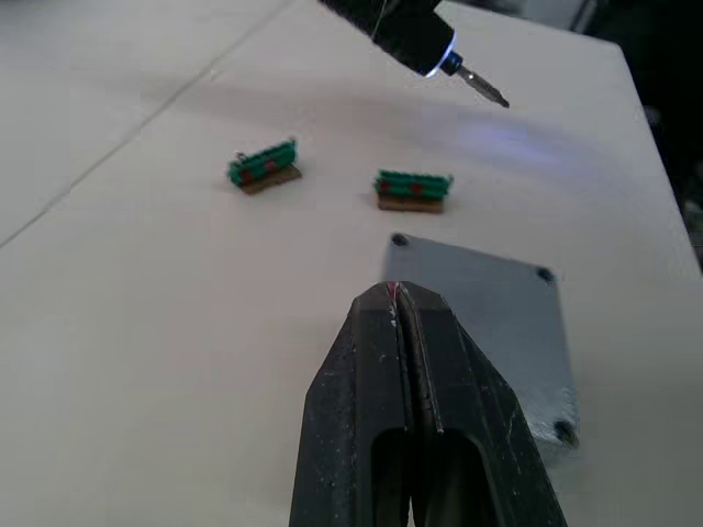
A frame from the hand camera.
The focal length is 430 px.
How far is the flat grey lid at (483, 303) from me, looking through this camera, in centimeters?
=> 16.6 centimeters
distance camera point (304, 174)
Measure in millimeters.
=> 269 millimeters
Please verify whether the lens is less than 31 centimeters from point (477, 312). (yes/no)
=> yes
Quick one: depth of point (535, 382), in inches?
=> 5.7 inches
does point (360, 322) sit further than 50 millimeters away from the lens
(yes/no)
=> yes
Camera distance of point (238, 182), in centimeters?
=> 25.0 centimeters
